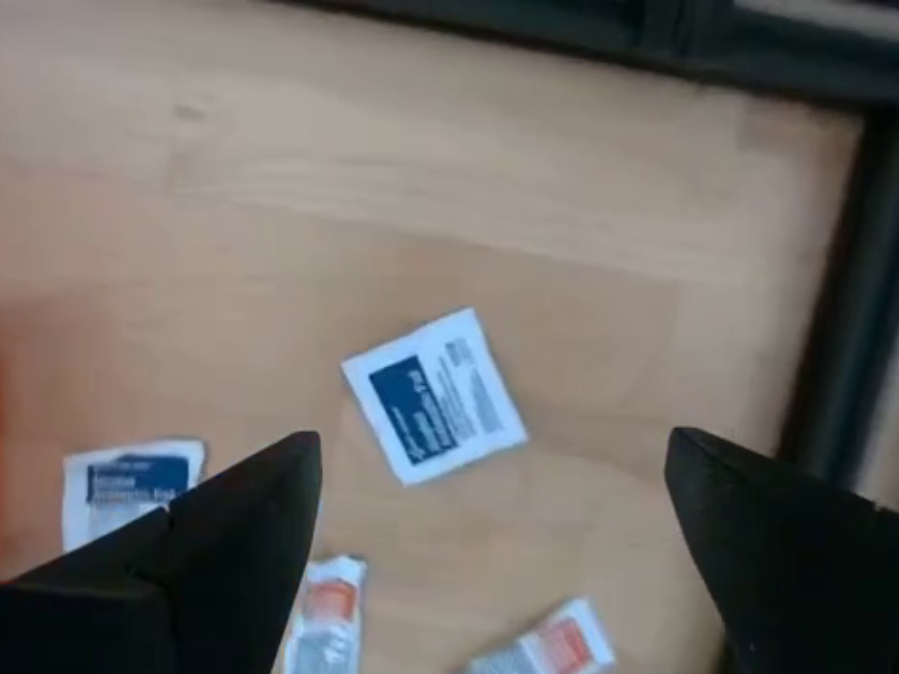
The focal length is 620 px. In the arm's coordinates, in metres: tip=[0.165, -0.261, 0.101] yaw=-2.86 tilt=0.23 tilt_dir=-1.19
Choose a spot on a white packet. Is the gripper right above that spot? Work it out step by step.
White packet: at (439, 413)
Where the gripper would land: (471, 362)
Gap right in the picture ≈ -0.011 m
Gap up in the picture ≈ -0.019 m
Picture right, in the arm's axes = (cos(yaw), sin(yaw)) = (cos(-2.86), sin(-2.86)) = (-0.961, -0.278)
Picture up, in the arm's axes = (-sin(yaw), cos(yaw)) = (0.278, -0.961)
Move = gap right × picture right + gap up × picture up = -0.011 × (-0.961, -0.278) + (-0.019) × (0.278, -0.961) = (0.005, 0.021) m
Goal = tip + move = (0.165, -0.261) + (0.005, 0.021) = (0.170, -0.240) m
Distance to move = √(0.005² + 0.021²) = 0.022 m
Lined up (within 0.02 m)? 0.022 ≥ 0.02, so no
